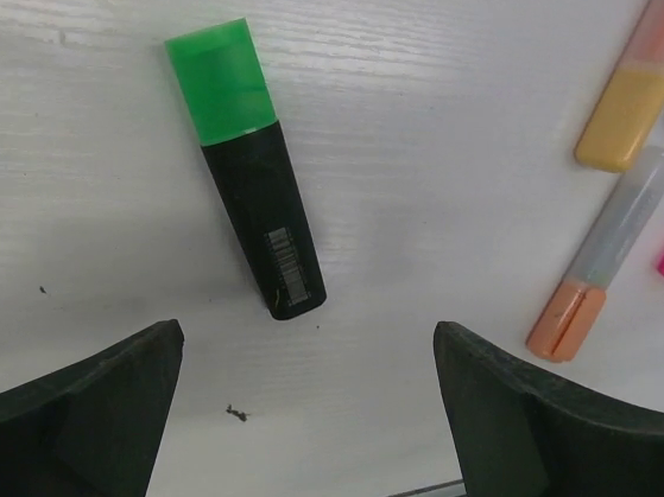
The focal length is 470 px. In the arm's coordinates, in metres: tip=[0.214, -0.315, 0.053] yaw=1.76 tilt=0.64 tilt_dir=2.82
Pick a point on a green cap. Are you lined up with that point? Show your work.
Green cap: at (215, 61)
Spot straight below the gripper: (281, 296)
Offset right in the picture ≈ -0.018 m
Offset up in the picture ≈ 0.081 m
Picture right, in the arm's axes = (cos(yaw), sin(yaw)) = (cos(1.76), sin(1.76)) = (-0.188, 0.982)
Picture up, in the arm's axes = (-sin(yaw), cos(yaw)) = (-0.982, -0.188)
Move = offset right × picture right + offset up × picture up = -0.018 × (-0.188, 0.982) + 0.081 × (-0.982, -0.188) = (-0.076, -0.033) m
Target = tip + move = (0.214, -0.315) + (-0.076, -0.033) = (0.138, -0.348) m
Distance to move = √((-0.076)² + (-0.033)²) = 0.083 m
Lined up (within 0.02 m)? 0.083 ≥ 0.02, so no
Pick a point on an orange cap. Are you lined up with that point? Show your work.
Orange cap: at (574, 308)
Spot straight below the gripper: (281, 296)
Offset right in the picture ≈ 0.151 m
Offset up in the picture ≈ -0.028 m
Picture right, in the arm's axes = (cos(yaw), sin(yaw)) = (cos(1.76), sin(1.76)) = (-0.188, 0.982)
Picture up, in the arm's axes = (-sin(yaw), cos(yaw)) = (-0.982, -0.188)
Move = offset right × picture right + offset up × picture up = 0.151 × (-0.188, 0.982) + (-0.028) × (-0.982, -0.188) = (-0.001, 0.154) m
Target = tip + move = (0.214, -0.315) + (-0.001, 0.154) = (0.213, -0.161) m
Distance to move = √((-0.001)² + 0.154²) = 0.154 m
Lined up (within 0.02 m)? 0.154 ≥ 0.02, so no
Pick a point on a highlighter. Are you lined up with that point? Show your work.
Highlighter: at (557, 336)
Spot straight below the gripper: (281, 296)
Offset right in the picture ≈ 0.145 m
Offset up in the picture ≈ -0.043 m
Picture right, in the arm's axes = (cos(yaw), sin(yaw)) = (cos(1.76), sin(1.76)) = (-0.188, 0.982)
Picture up, in the arm's axes = (-sin(yaw), cos(yaw)) = (-0.982, -0.188)
Move = offset right × picture right + offset up × picture up = 0.145 × (-0.188, 0.982) + (-0.043) × (-0.982, -0.188) = (0.015, 0.150) m
Target = tip + move = (0.214, -0.315) + (0.015, 0.150) = (0.229, -0.165) m
Distance to move = √(0.015² + 0.150²) = 0.151 m
Lined up (within 0.02 m)? 0.151 ≥ 0.02, so no
